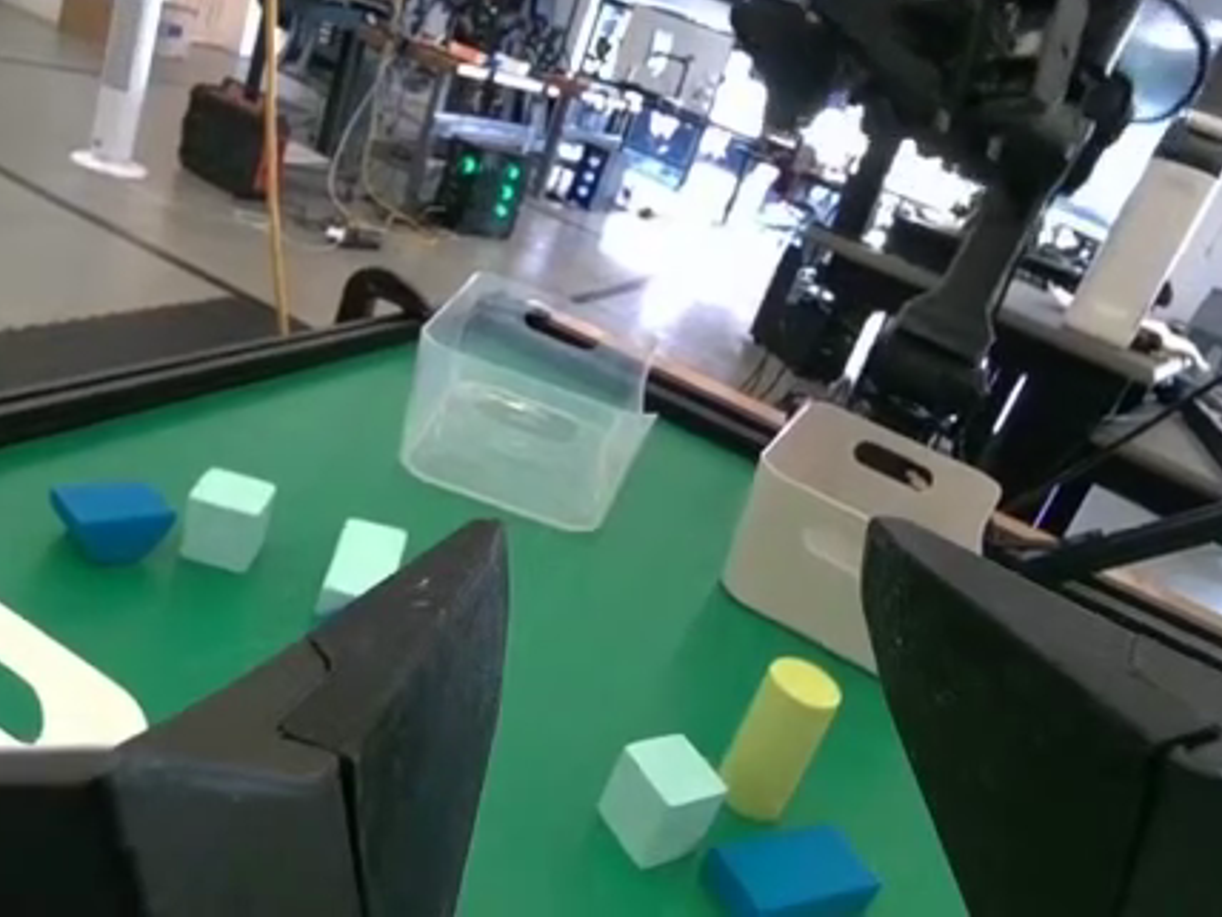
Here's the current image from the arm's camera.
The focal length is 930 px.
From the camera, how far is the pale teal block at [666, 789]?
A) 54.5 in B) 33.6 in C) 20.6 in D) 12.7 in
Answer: D)
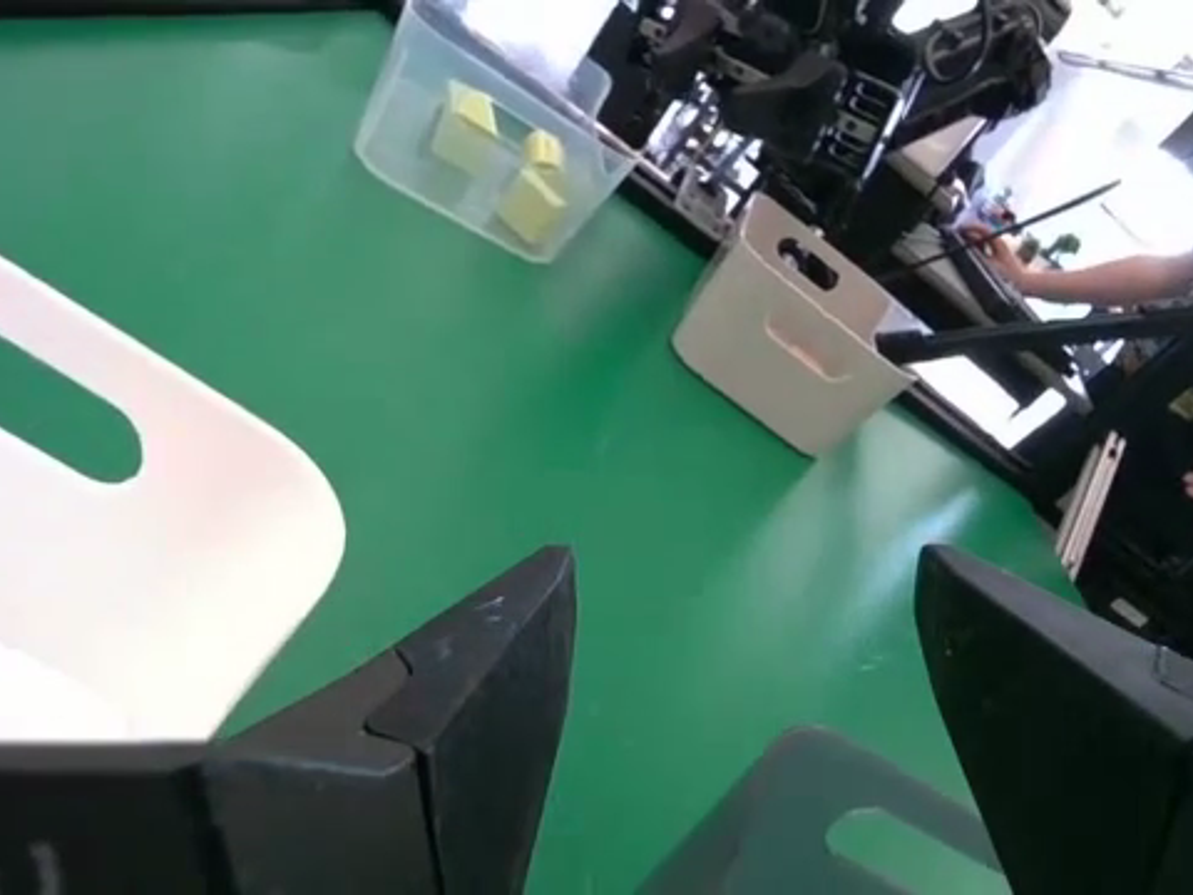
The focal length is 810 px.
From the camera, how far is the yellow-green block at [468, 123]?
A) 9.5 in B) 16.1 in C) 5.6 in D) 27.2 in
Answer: B)
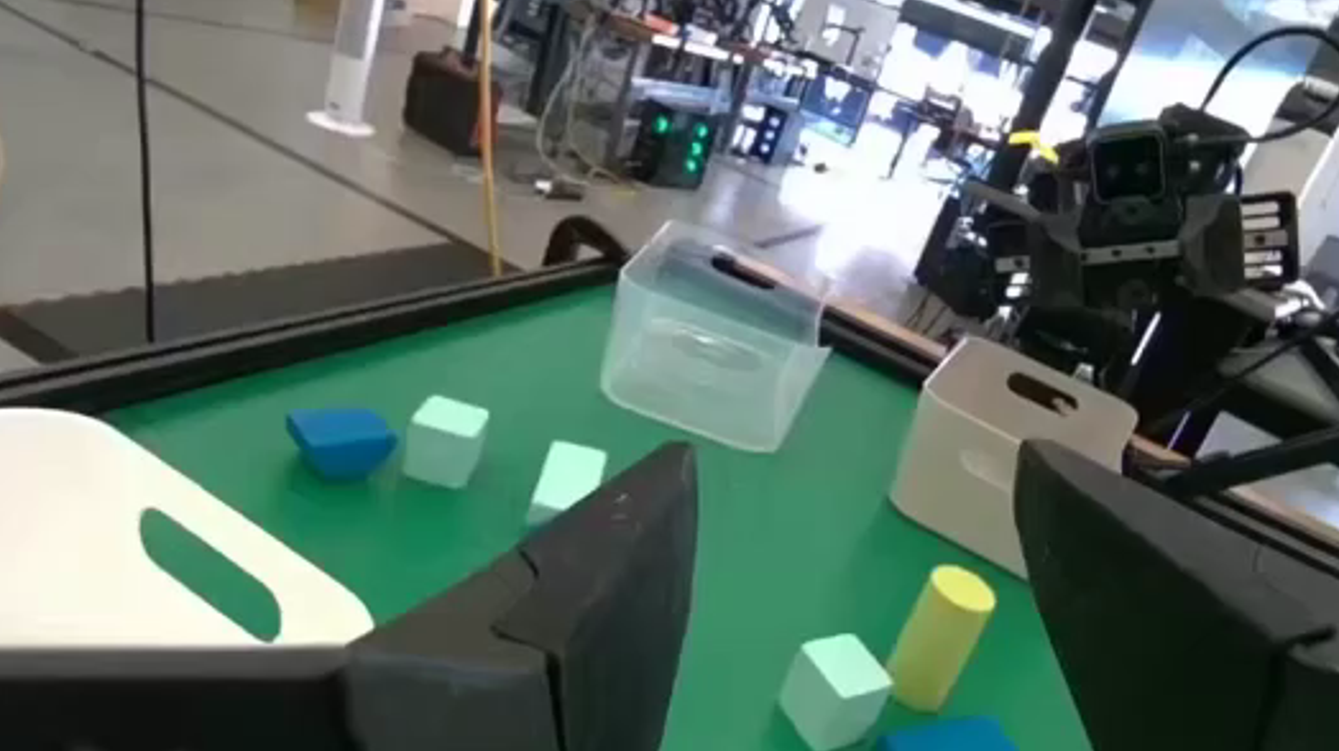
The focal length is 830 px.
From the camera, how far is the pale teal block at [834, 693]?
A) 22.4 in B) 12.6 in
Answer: B)
